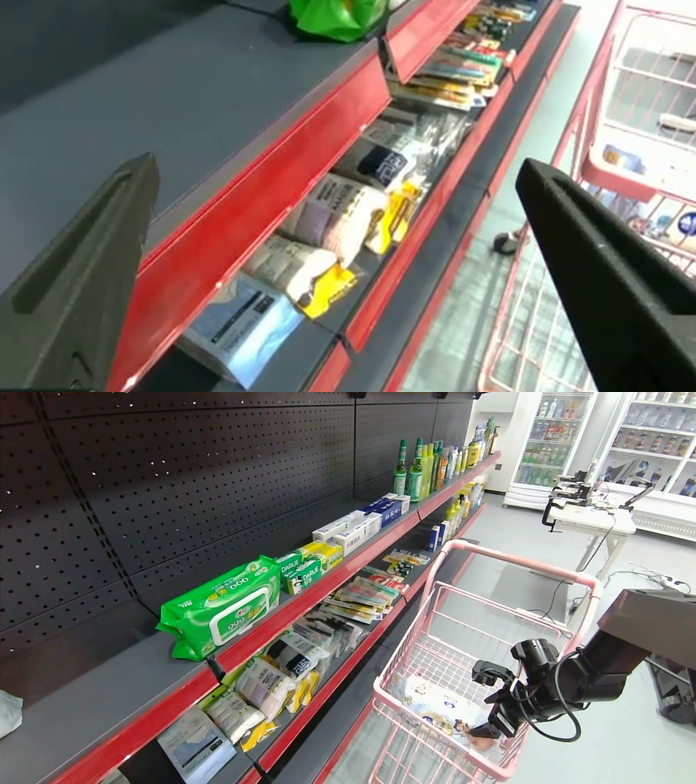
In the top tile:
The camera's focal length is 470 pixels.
The distance between the camera and point (670,107) comes out to 1.85 m.
The actual distance between point (253,343) and the grey shelf board at (137,86) is close to 0.38 m.
The estimated depth of point (440,366) from the camera is 1.11 m.
